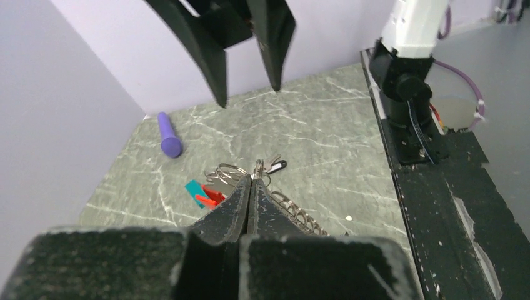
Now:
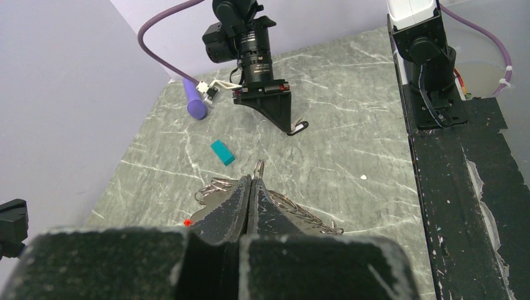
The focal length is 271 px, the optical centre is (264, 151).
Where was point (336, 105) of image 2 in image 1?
[316, 141]
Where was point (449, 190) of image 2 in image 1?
[439, 230]
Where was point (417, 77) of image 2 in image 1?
[395, 112]
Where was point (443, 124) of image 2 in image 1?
[425, 158]
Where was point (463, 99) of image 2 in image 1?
[442, 133]
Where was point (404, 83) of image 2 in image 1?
[382, 117]
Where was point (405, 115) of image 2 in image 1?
[386, 150]
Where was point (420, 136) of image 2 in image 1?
[403, 172]
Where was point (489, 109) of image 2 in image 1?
[468, 143]
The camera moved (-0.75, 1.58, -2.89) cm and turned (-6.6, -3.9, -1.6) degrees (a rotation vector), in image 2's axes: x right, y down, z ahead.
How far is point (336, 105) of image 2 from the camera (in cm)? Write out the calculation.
In image 1: (316, 141)
Lens distortion: small
Corrected for the turn = (316, 141) rotated by (6.6, 3.9, 1.6) degrees = (337, 111)
Parallax in y = 111 − 105 = 6 px, too small to triangulate
Depth by eye ≈ 55.1 cm
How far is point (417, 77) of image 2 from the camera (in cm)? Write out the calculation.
In image 1: (395, 112)
Lens distortion: small
Corrected for the turn = (395, 112) rotated by (6.6, 3.9, 1.6) degrees = (424, 82)
Parallax in x = 424 − 417 = 7 px, too small to triangulate
Depth by eye ≈ 44.8 cm
